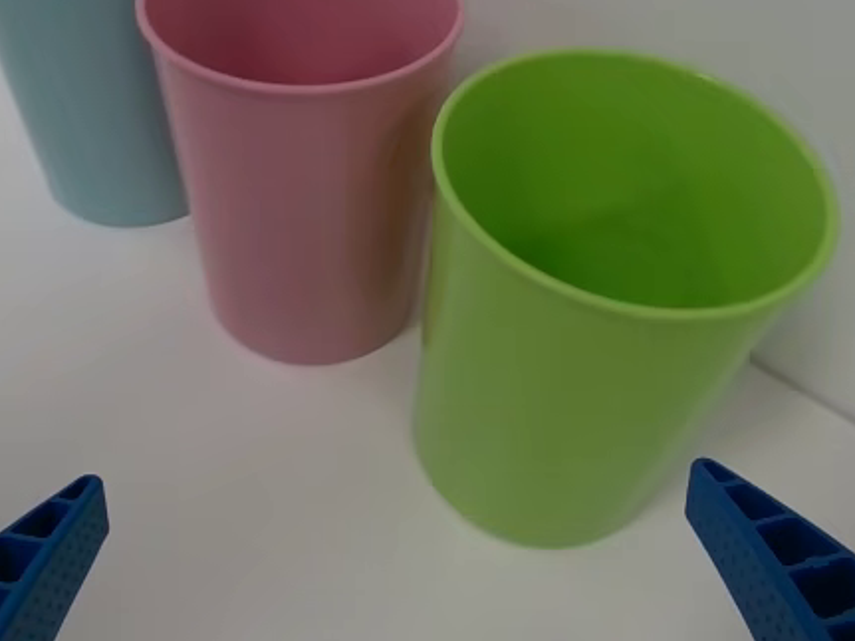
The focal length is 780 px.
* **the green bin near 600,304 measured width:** 14 cm.
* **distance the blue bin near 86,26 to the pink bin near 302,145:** 18 cm.
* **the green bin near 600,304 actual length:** 26 cm.
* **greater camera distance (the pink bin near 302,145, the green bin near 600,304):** The pink bin.
